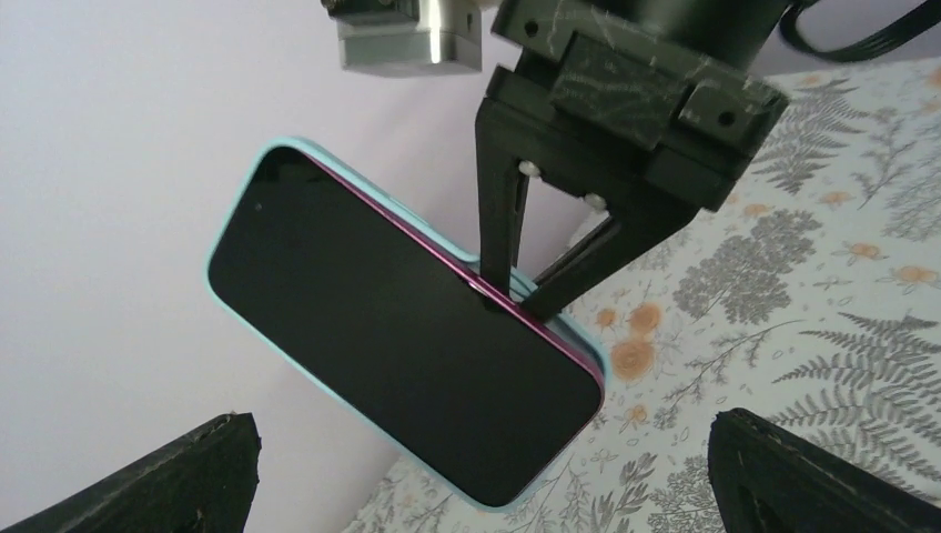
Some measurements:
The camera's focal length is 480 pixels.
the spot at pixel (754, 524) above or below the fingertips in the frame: below
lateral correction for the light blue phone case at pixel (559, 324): right
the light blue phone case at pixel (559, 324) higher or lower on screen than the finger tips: higher
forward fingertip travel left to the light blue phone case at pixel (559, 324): 7 centimeters
